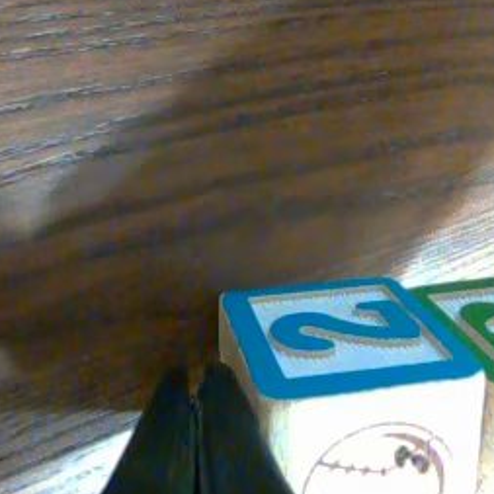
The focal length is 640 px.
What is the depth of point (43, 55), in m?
0.079
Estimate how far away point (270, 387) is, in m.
0.076
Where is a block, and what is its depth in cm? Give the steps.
Location: (362, 379)
Opposite edges: (250, 401), (481, 401)
Size in pixels = 481 - 250 = 231 px
True size ≈ 2.8 cm
Distance from the camera = focal length * true size / size in pixels = 640 * 2.8 / 231 = 7.8 cm
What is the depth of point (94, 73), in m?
0.083
